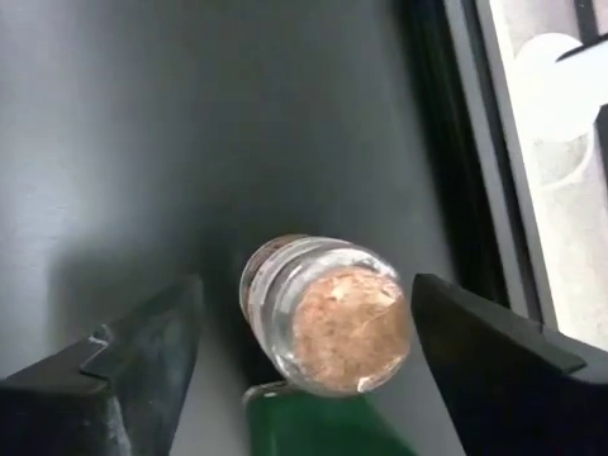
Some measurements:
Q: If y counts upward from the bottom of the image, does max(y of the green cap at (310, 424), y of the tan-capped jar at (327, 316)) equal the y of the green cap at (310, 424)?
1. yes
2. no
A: 2
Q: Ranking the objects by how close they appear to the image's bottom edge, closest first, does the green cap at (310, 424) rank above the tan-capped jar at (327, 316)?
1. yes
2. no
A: 1
